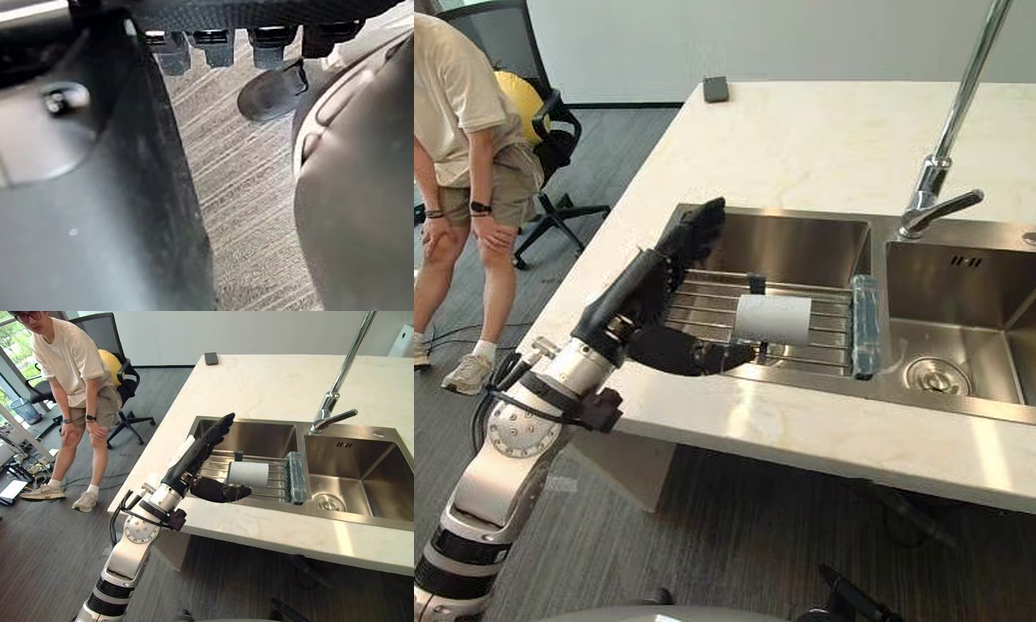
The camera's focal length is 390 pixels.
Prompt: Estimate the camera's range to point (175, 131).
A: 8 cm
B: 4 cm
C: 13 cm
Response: A

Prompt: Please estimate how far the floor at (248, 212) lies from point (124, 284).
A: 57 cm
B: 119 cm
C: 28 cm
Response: A

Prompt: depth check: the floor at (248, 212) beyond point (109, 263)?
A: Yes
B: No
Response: A

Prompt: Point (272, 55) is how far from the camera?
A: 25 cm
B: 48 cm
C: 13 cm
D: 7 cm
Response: C

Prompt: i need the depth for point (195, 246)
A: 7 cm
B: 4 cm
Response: A

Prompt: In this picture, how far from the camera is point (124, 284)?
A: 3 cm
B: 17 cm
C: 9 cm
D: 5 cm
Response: D

